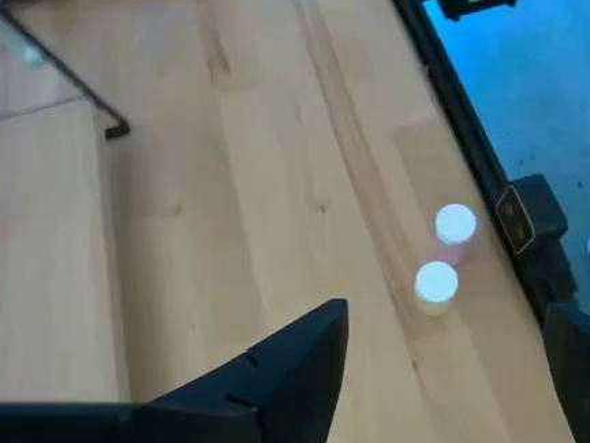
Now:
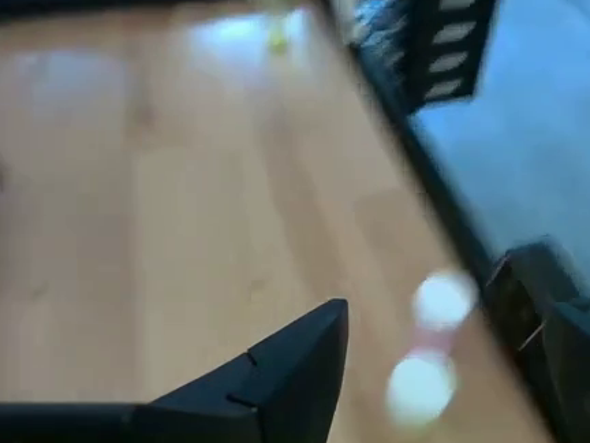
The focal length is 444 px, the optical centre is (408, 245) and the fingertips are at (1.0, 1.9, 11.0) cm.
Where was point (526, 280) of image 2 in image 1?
[524, 206]
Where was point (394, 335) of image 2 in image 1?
[422, 242]
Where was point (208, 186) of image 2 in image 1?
[278, 123]
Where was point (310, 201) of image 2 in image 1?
[358, 133]
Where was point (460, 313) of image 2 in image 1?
[466, 233]
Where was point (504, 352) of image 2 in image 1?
[506, 252]
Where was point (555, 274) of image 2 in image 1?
[548, 204]
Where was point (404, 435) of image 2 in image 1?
[429, 312]
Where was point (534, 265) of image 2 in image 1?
[529, 195]
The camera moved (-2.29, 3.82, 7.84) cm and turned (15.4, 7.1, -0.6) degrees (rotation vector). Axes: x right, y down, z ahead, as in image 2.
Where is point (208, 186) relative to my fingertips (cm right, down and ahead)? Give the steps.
Same point in image 1: (278, 123)
Lens distortion: small
With the camera's turn undone = (278, 123) rotated by (-15.4, -7.1, 0.6) degrees = (222, 241)
Shift in y = 241 − 186 = 55 px
Pixels from centre = 241 − 245 = -4 px
Depth = (focal length × move down − pixels from centre × move ahead) ÷ shift = (444 × 3.82 − (-4) × 7.84) ÷ 55 = (1696.08 − (-31.36)) ÷ 55 = 1727.44 ÷ 55 = 31.4 cm
Right of the camera = (x − centre x) × depth ÷ focal length = (208 − 408) × 31.4 ÷ 444 = -14.1 cm
Down from the camera = (y − centre y) × depth ÷ focal length = (186 − 245) × 31.4 ÷ 444 = -4.2 cm
Offset = (right, down, depth) − fingertips = (-14.1, -4.2, 31.4) − (1.0, 1.9, 11.0) = (-15.1, -6.1, 20.4) cm
Would closing now pinch that exact spot? no
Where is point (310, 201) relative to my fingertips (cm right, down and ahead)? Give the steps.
Same point in image 1: (358, 133)
Lens distortion: small
With the camera's turn undone = (358, 133) rotated by (-15.4, -7.1, 0.6) degrees = (304, 253)
Shift in y = 253 − 201 = 52 px
Pixels from centre = 253 − 245 = 8 px
Depth = (focal length × move down − pixels from centre × move ahead) ÷ shift = (444 × 3.82 − 8 × 7.84) ÷ 52 = (1696.08 − 62.72) ÷ 52 = 1633.36 ÷ 52 = 31.4 cm
Right of the camera = (x − centre x) × depth ÷ focal length = (310 − 408) × 31.4 ÷ 444 = -6.9 cm
Down from the camera = (y − centre y) × depth ÷ focal length = (201 − 245) × 31.4 ÷ 444 = -3.1 cm
Offset = (right, down, depth) − fingertips = (-6.9, -3.1, 31.4) − (1.0, 1.9, 11.0) = (-7.9, -5.0, 20.4) cm
Would closing now pinch that exact spot? no
